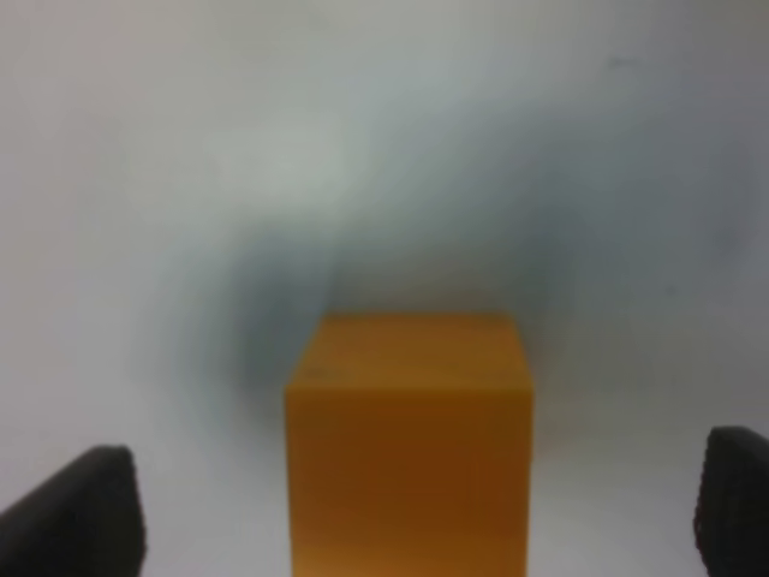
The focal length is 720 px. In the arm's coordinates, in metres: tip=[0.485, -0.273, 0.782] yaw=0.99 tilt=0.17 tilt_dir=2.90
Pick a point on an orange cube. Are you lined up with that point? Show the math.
Orange cube: at (409, 445)
Going straight down, the gripper lands at: (410, 479)
Error right in the picture ≈ 0.000 m
Error up in the picture ≈ 0.008 m
Picture right, in the arm's axes = (cos(yaw), sin(yaw)) = (cos(0.99), sin(0.99)) = (0.549, 0.836)
Picture up, in the arm's axes = (-sin(yaw), cos(yaw)) = (-0.836, 0.549)
Move = error right × picture right + error up × picture up = 0.000 × (0.549, 0.836) + 0.008 × (-0.836, 0.549) = (-0.007, 0.004) m
Goal = tip + move = (0.485, -0.273) + (-0.007, 0.004) = (0.478, -0.269) m
Distance to move = √((-0.007)² + 0.004²) = 0.008 m
Lined up (within 0.02 m)? 0.008 < 0.02, so yes
